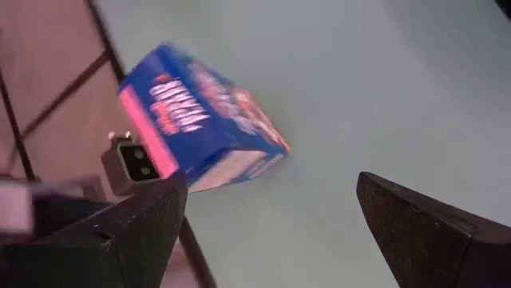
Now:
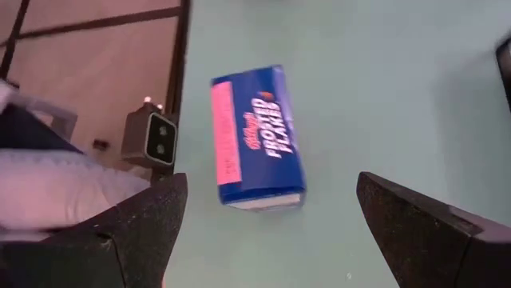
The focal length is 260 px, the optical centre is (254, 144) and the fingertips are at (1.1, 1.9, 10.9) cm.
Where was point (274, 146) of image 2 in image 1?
[191, 120]
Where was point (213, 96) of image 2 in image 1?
[123, 103]
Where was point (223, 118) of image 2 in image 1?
[140, 120]
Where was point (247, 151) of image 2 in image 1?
[170, 138]
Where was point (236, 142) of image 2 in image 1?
[159, 135]
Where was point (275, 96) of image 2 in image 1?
[175, 72]
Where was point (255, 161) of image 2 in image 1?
[182, 142]
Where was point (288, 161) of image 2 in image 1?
[210, 126]
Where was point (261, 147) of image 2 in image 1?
[179, 128]
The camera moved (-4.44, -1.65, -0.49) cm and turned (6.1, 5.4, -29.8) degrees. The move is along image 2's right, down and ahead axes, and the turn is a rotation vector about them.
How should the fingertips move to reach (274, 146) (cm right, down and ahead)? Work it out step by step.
Match in image 1: (191, 120)
Lens distortion: small
With the camera's turn undone = (191, 120) rotated by (-6.1, -5.4, 29.8) degrees = (180, 111)
Shift in x = 180 − 274 = -94 px
Pixels from centre = 180 − 254 = -74 px
Depth = (focal length × move right − pixels from centre × move ahead) / shift = (260 × (-4.44) − (-74) × (-0.49)) / (-94) = (-1154.4 − 36.26) / (-94) = -1190.66 / (-94) = 12.7 cm
Right of the camera = (x − centre x) × depth / focal length = (274 − 254) × 12.7 / 260 = 1.0 cm
Down from the camera = (y − centre y) × depth / focal length = (146 − 144) × 12.7 / 260 = 0.1 cm
From the fingertips = (right, down, depth) − fingertips = (1.0, 0.1, 12.7) − (1.1, 1.9, 10.9) = (-0.1, -1.8, 1.8) cm
Between the fingers? no
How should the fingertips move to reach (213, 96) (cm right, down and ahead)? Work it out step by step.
Match in image 1: (123, 103)
Lens distortion: small
With the camera's turn undone = (123, 103) rotated by (-6.1, -5.4, 29.8) degrees = (128, 61)
Shift in x = 128 − 213 = -85 px
Pixels from centre = 128 − 254 = -126 px
Depth = (focal length × move right − pixels from centre × move ahead) / shift = (260 × (-4.44) − (-126) × (-0.49)) / (-85) = (-1154.4 − 61.74) / (-85) = -1216.14 / (-85) = 14.3 cm
Right of the camera = (x − centre x) × depth / focal length = (213 − 254) × 14.3 / 260 = -2.3 cm
Down from the camera = (y − centre y) × depth / focal length = (96 − 144) × 14.3 / 260 = -2.6 cm
From the fingertips = (right, down, depth) − fingertips = (-2.3, -2.6, 14.3) − (1.1, 1.9, 10.9) = (-3.4, -4.5, 3.4) cm
Between the fingers? no
